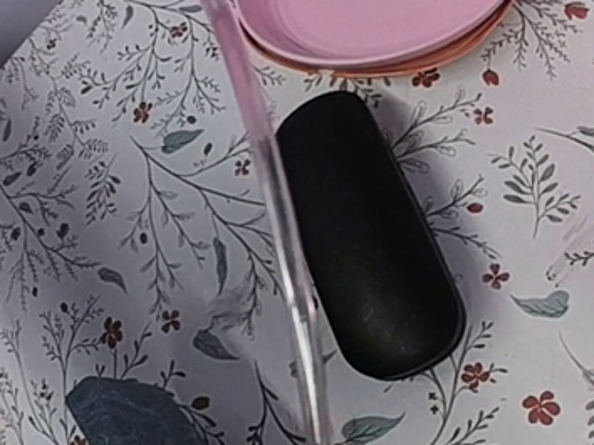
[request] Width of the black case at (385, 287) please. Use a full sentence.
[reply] In reality, the black case at (385, 287) is 60 mm wide.
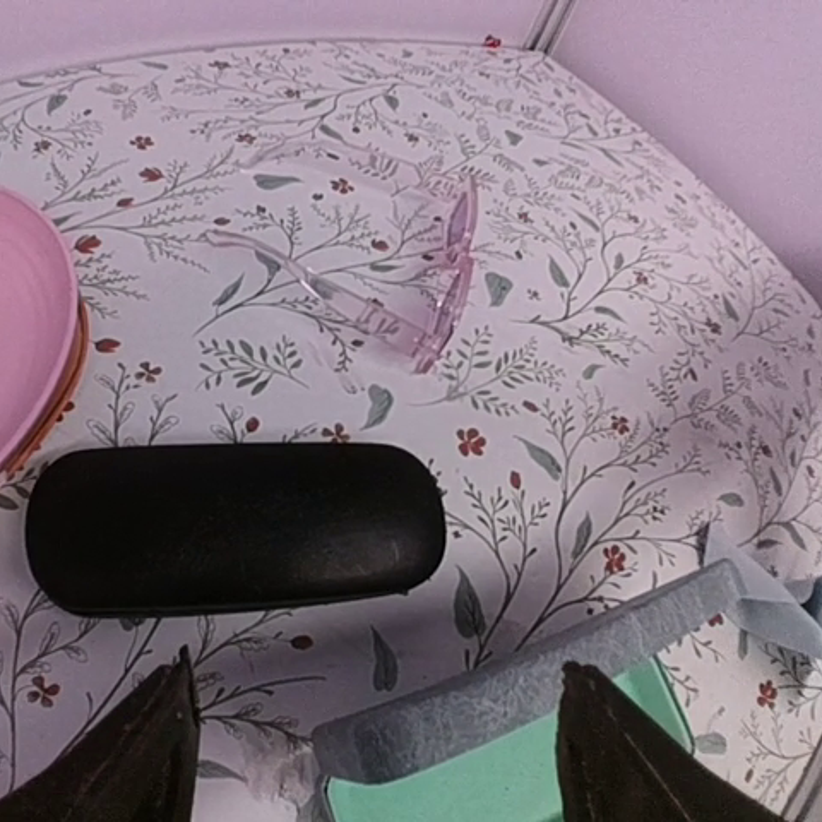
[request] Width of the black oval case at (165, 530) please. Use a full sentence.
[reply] In reality, the black oval case at (165, 530) is 59 mm wide.
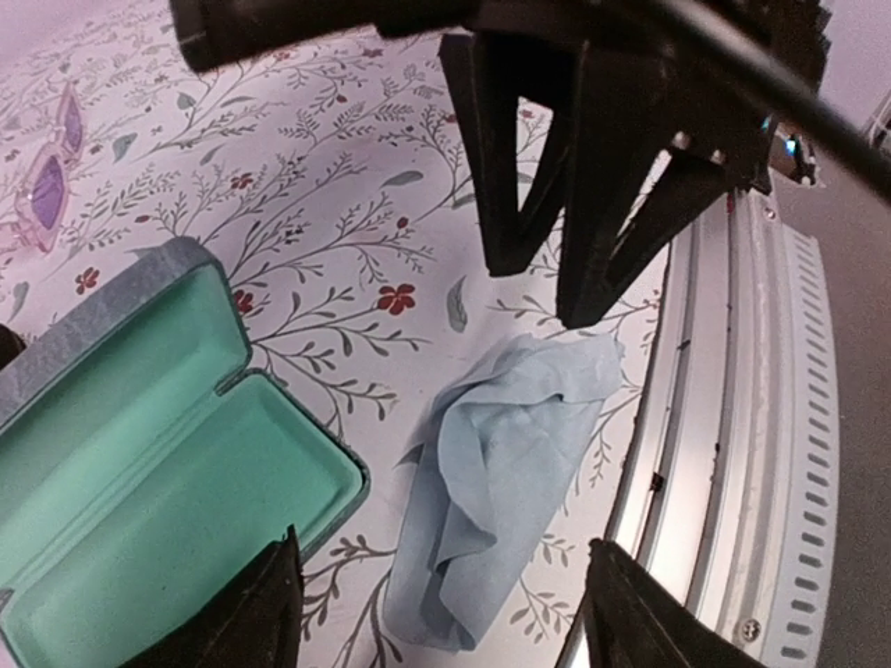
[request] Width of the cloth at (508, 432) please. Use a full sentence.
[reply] In reality, the cloth at (508, 432) is 59 mm wide.
